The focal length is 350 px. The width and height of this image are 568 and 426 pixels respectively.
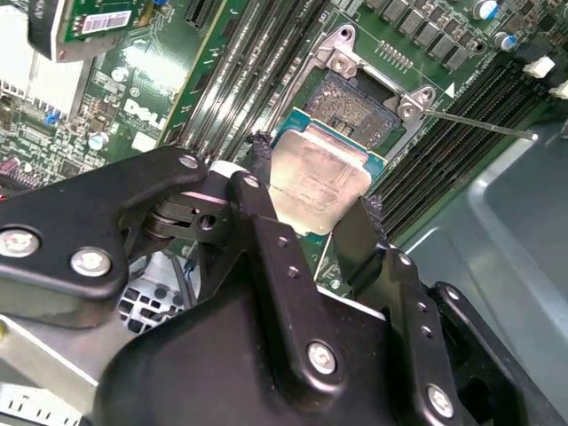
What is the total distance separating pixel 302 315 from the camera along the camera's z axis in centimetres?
6.8

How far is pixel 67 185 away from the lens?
7.3 centimetres

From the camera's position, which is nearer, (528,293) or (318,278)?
(528,293)

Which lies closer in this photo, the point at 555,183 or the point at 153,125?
the point at 555,183

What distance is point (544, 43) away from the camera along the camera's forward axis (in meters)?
0.17

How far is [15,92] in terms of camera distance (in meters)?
0.20

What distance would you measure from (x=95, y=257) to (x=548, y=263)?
7.22 inches

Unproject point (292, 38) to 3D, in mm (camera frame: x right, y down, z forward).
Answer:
(5, -88, 178)

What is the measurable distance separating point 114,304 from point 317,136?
0.330ft

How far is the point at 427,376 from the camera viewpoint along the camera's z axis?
0.231 ft

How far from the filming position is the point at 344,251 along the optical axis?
143 mm

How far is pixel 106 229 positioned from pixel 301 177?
3.48 inches

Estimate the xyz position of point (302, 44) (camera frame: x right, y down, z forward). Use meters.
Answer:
(0.010, -0.085, 0.180)

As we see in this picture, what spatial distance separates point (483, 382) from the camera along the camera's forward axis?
0.09 meters

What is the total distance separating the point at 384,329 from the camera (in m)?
0.09

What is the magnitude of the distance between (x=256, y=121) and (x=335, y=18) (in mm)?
67

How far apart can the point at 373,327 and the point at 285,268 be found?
28mm

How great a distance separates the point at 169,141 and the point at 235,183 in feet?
0.34

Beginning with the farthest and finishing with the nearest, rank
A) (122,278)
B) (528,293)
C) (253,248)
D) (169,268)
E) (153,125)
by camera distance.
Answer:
1. (169,268)
2. (153,125)
3. (528,293)
4. (253,248)
5. (122,278)

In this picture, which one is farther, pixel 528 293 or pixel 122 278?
pixel 528 293

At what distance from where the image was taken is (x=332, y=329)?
0.225 feet

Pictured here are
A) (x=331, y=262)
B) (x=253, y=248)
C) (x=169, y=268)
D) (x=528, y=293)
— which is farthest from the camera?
(x=169, y=268)

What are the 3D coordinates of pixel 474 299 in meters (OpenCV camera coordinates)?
(0.100, 0.046, 0.183)
